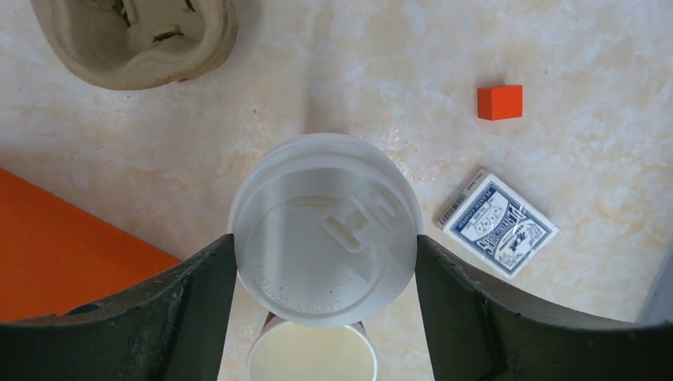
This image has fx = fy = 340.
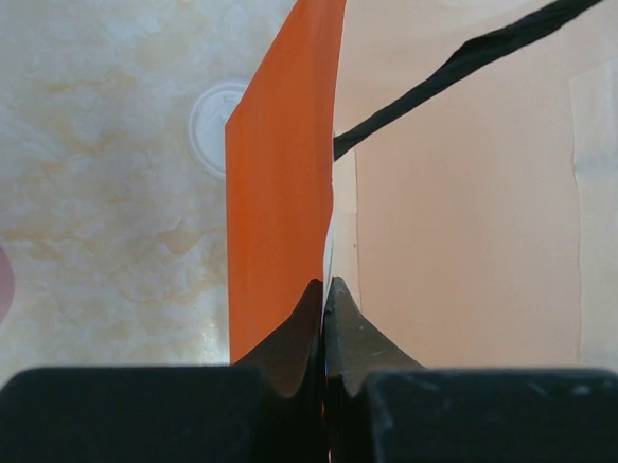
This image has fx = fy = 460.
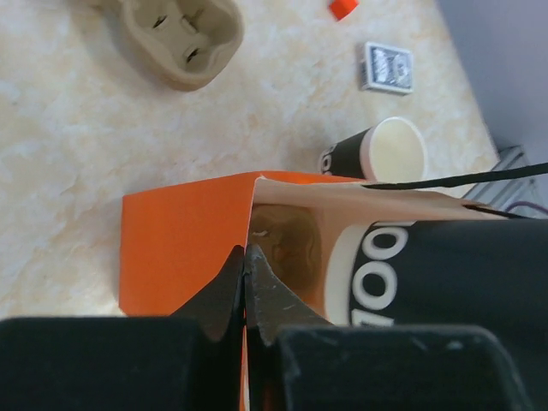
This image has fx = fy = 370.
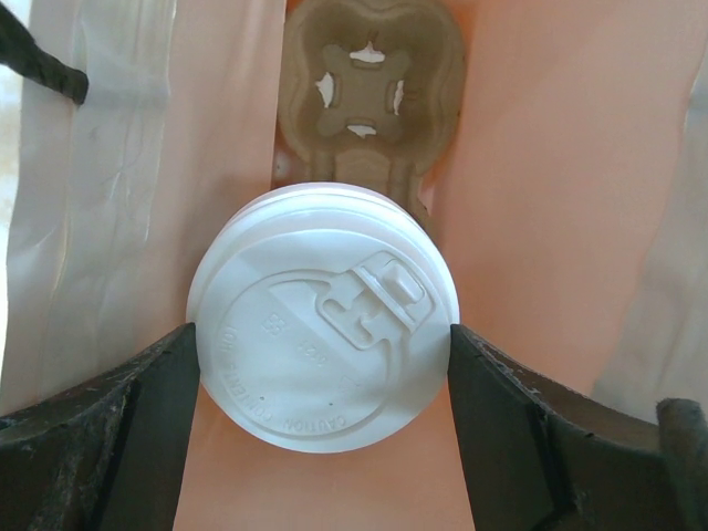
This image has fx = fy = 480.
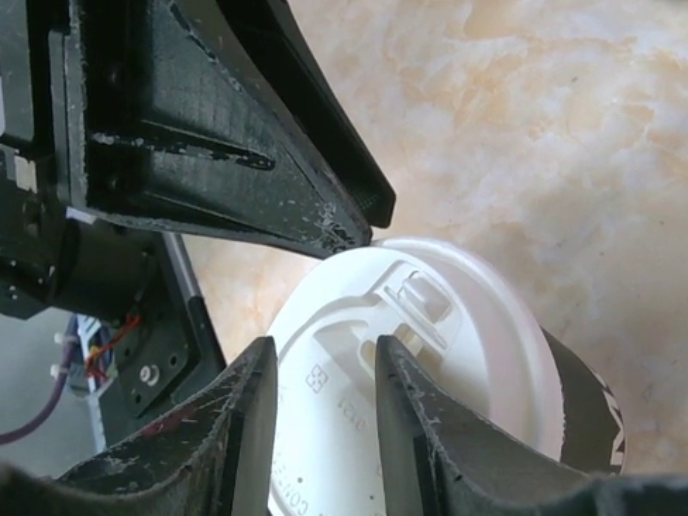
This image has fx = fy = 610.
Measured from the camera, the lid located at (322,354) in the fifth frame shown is 0.160 meters away.
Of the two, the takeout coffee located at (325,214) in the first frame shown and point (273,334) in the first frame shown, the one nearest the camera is the takeout coffee located at (325,214) in the first frame shown.
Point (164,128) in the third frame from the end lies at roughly 0.399 meters from the camera.
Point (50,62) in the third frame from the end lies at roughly 0.344 meters from the camera.
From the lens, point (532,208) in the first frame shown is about 0.303 meters away.
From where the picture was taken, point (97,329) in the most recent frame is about 0.476 meters away.
